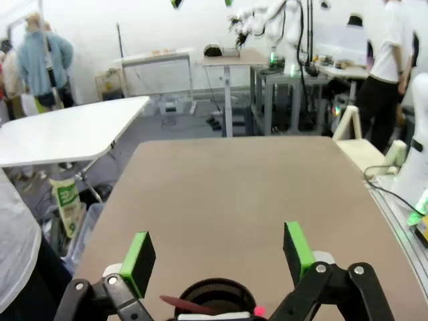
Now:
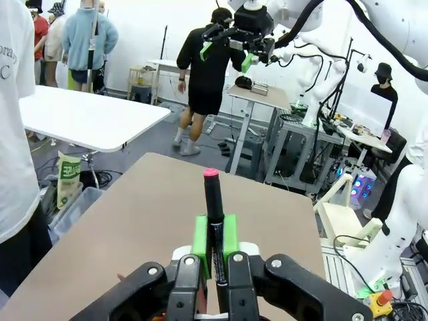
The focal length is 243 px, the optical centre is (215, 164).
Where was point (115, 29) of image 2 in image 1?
[67, 42]
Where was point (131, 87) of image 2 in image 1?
[101, 95]
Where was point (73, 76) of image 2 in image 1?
[40, 102]
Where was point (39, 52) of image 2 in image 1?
[0, 92]
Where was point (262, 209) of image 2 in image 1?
[287, 162]
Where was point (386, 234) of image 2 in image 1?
[420, 150]
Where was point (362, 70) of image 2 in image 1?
[326, 7]
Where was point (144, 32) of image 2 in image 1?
[98, 37]
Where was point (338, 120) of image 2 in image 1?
[318, 61]
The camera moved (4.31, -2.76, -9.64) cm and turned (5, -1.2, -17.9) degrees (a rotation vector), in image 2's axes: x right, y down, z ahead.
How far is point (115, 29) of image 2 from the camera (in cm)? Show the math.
Same point in image 1: (67, 42)
Lens distortion: too large to triangulate
Depth by eye ≈ 210.0 cm
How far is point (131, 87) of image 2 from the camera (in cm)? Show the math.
Same point in image 1: (101, 95)
Lens distortion: too large to triangulate
Depth by eye ≈ 368.2 cm
